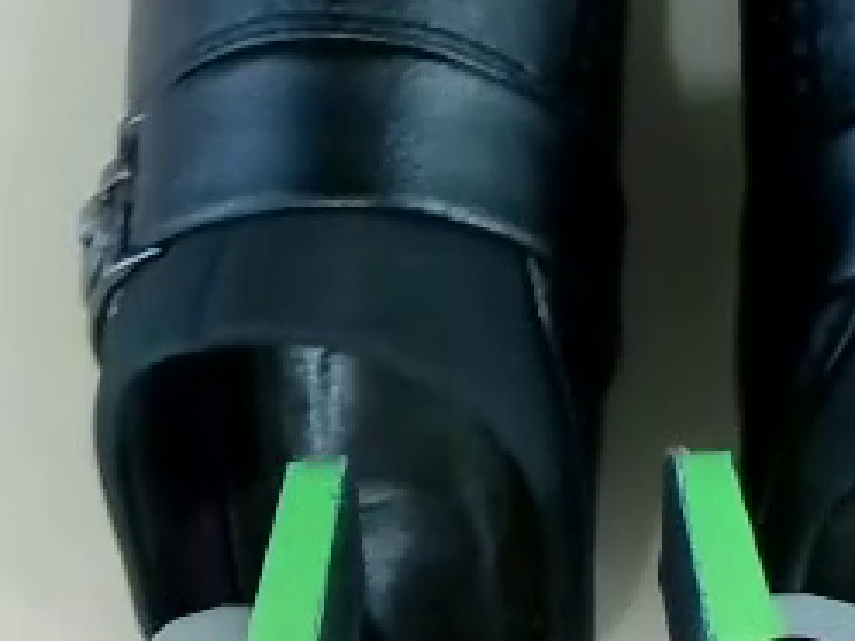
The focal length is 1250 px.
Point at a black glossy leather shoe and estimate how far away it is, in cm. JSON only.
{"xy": [353, 229], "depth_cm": 15.1}
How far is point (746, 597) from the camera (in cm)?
11.6
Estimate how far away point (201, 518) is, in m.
0.159
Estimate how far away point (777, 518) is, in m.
0.151
